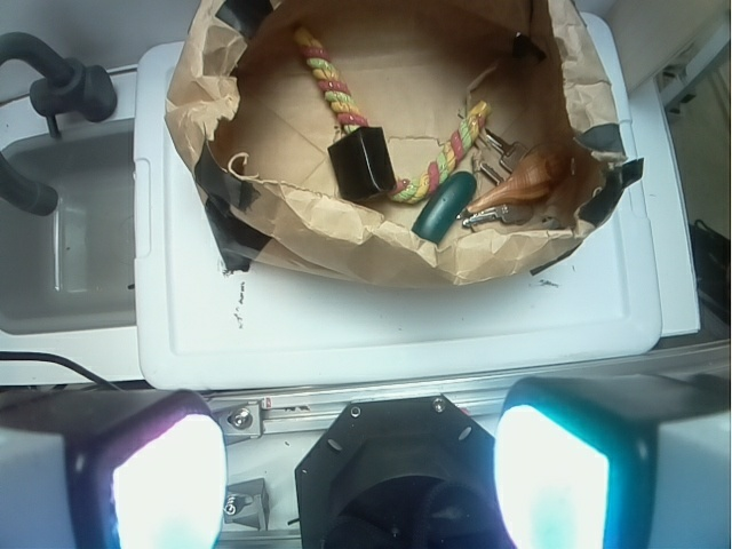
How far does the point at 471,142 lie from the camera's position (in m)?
0.290

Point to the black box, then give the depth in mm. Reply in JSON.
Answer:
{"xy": [363, 160], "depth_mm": 257}

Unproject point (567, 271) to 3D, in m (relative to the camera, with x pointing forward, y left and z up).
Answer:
(0.297, -0.177, 0.007)

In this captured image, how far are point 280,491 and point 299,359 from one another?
10.1 centimetres

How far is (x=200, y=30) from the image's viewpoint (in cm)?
20.3

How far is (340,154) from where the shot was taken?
0.274m

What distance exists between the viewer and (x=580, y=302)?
29.6cm

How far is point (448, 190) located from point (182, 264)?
8.43 inches

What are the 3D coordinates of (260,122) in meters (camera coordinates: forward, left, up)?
(0.304, 0.071, 0.128)

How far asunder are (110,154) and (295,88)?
167 millimetres

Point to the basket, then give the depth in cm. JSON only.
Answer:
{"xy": [344, 240], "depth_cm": 18.8}

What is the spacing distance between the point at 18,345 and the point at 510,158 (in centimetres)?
43.4

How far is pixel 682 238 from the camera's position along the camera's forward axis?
0.985ft

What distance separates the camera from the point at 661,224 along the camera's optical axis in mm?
301

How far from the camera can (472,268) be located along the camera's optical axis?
0.201m

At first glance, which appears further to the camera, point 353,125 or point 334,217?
point 353,125

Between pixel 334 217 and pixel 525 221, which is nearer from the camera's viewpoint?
pixel 334 217

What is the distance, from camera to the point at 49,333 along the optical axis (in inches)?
11.65
